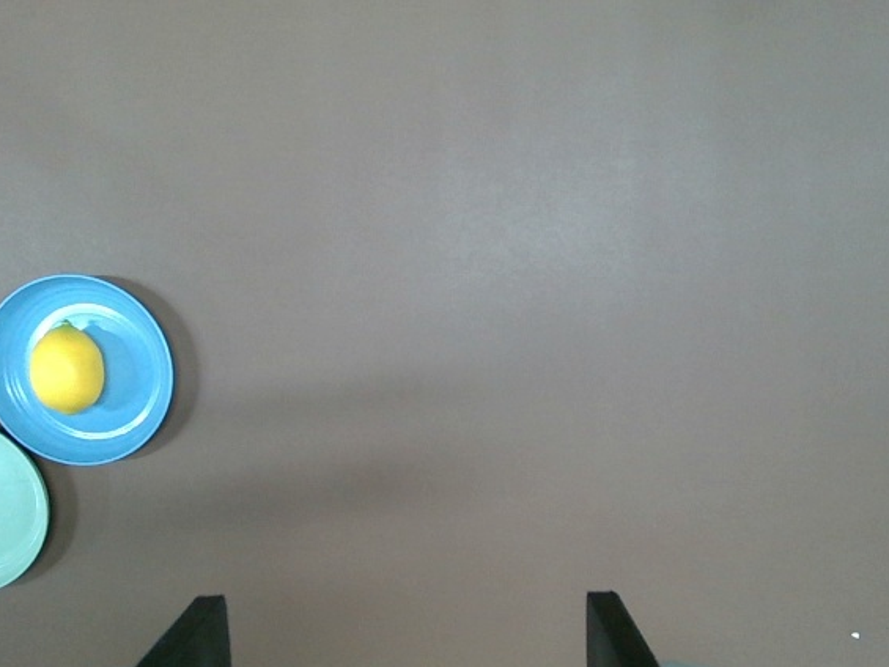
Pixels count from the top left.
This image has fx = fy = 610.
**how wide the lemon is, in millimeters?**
Close to 76 millimeters.

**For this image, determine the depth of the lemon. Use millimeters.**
579 millimeters or so.

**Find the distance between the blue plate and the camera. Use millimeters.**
635 millimeters, roughly.

